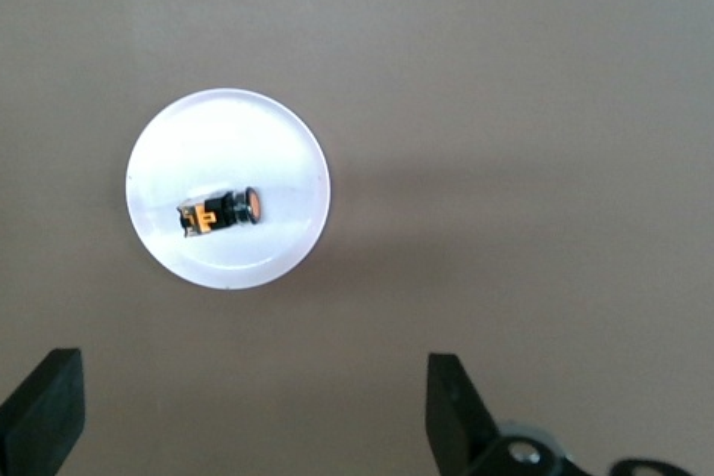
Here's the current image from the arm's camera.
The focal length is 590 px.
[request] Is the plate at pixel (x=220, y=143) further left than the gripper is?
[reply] Yes.
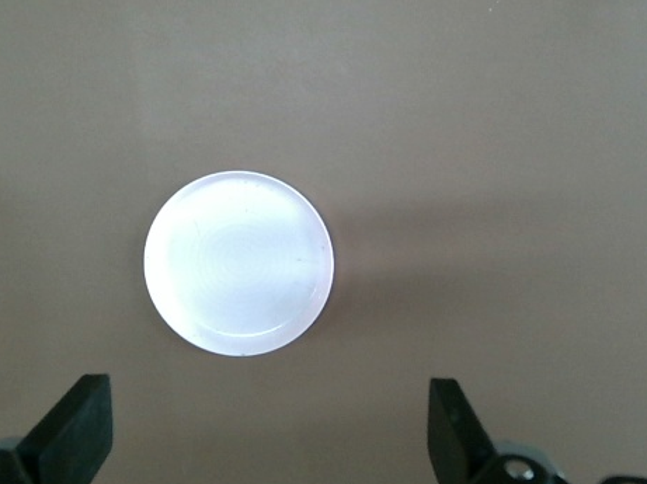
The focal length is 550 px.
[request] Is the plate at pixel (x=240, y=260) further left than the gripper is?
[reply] Yes.
